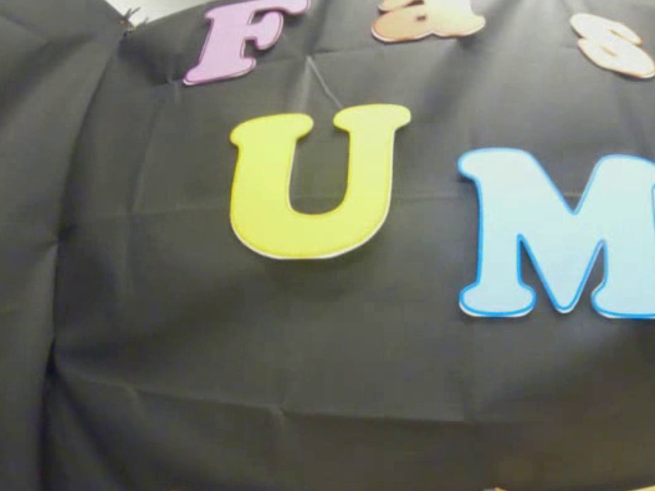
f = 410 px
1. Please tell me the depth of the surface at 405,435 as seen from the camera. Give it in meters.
0.581 meters.
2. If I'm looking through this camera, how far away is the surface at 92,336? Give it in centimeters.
79.0 centimeters.
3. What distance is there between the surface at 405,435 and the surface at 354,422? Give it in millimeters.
92 millimeters.
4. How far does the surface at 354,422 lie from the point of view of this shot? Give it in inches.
23.9 inches.
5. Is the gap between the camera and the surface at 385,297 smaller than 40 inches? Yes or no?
Yes.
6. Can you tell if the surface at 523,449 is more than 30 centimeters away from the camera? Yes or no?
Yes.
